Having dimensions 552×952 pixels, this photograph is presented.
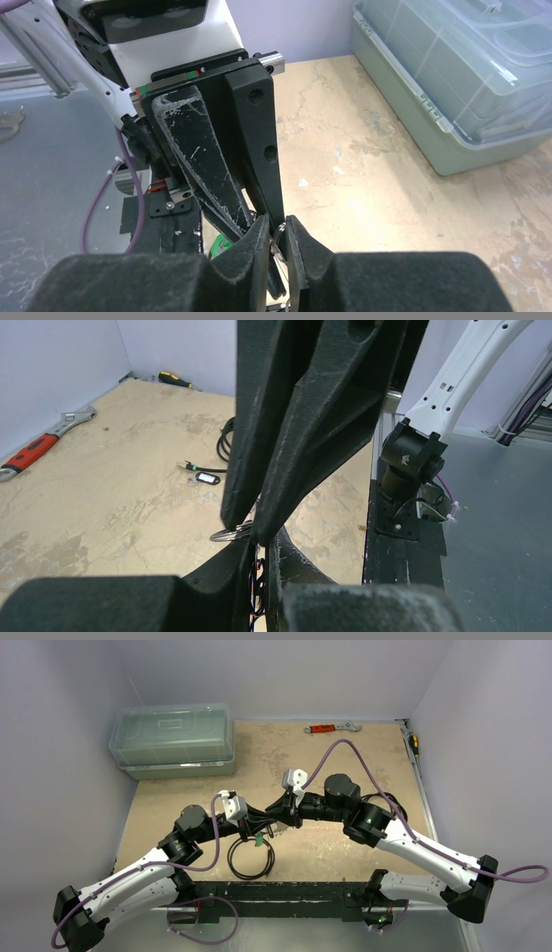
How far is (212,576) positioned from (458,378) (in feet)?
1.384

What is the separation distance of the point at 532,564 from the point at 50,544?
0.738 meters

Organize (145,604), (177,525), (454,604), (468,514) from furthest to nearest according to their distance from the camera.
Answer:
(468,514)
(177,525)
(454,604)
(145,604)

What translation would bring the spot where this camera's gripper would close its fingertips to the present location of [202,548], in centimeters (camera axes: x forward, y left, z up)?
(28.1, 11.2, -8.4)

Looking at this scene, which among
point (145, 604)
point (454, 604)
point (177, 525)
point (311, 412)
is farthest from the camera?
point (177, 525)

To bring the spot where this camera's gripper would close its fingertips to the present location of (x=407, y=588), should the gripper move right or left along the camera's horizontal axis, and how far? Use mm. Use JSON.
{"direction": "right", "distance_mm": 23}

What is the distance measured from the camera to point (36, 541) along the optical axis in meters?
0.423

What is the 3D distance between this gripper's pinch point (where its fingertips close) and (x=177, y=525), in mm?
353

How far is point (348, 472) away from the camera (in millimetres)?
566

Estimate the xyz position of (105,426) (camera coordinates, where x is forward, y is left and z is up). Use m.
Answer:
(0.638, 0.402, 0.119)

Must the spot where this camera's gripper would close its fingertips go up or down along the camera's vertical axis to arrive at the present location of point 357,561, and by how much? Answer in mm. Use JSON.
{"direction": "down", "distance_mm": 103}

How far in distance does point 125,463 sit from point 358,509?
1.518ft

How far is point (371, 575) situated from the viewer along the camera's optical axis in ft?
1.340

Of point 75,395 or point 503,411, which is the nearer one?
point 503,411

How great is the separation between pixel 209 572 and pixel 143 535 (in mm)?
412

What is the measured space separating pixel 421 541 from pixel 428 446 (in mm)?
157

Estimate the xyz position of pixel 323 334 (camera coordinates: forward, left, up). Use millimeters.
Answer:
(84, -13, 43)

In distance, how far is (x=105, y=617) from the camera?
0.101 ft

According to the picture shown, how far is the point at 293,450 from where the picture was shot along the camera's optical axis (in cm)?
9.1

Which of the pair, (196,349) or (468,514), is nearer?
(468,514)

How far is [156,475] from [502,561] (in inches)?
23.97

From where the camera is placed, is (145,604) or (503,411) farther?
(503,411)

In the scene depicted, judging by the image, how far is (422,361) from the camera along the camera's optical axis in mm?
618

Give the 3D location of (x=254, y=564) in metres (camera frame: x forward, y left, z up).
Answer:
(0.107, 0.010, -0.033)

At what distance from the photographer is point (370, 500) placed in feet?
1.683

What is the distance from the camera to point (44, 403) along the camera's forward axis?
633 millimetres

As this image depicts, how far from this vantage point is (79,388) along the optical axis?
2.319 ft
